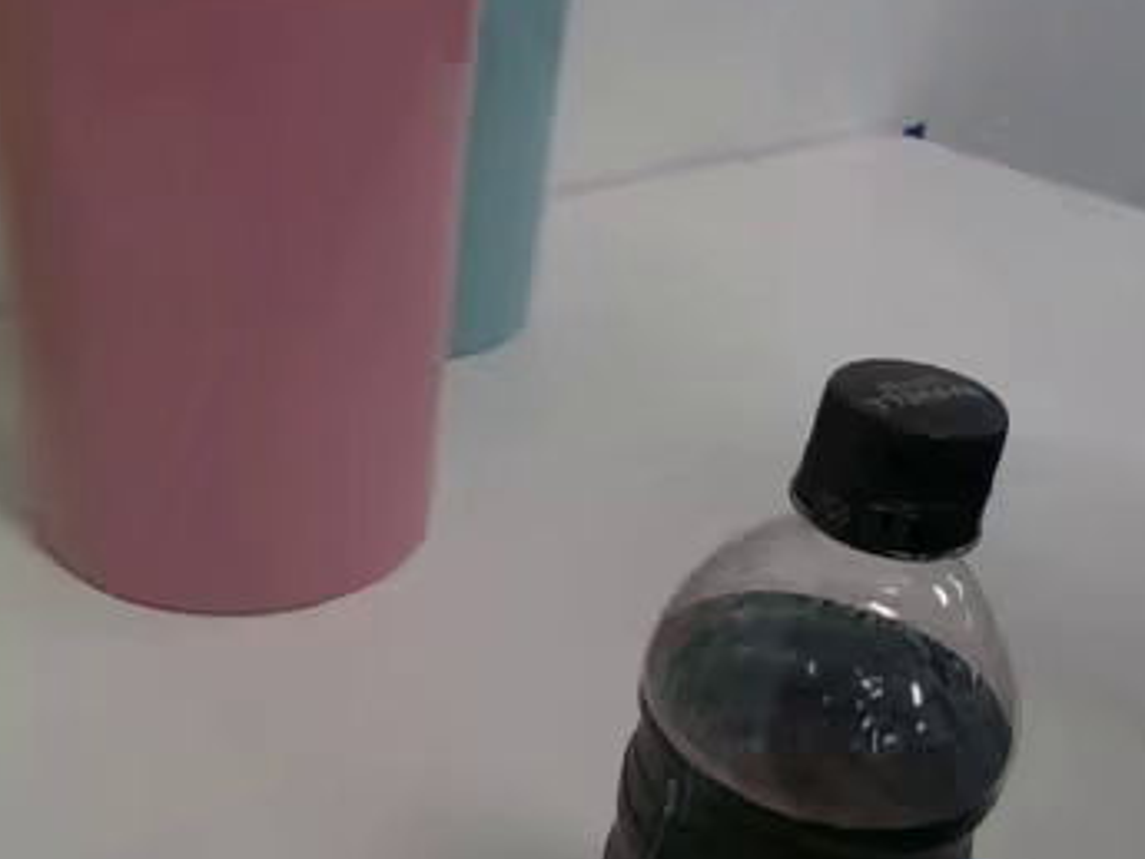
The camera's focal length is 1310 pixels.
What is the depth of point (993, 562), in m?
0.525
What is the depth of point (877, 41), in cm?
98.8
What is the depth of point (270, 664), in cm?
43.7
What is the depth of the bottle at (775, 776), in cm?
23.5
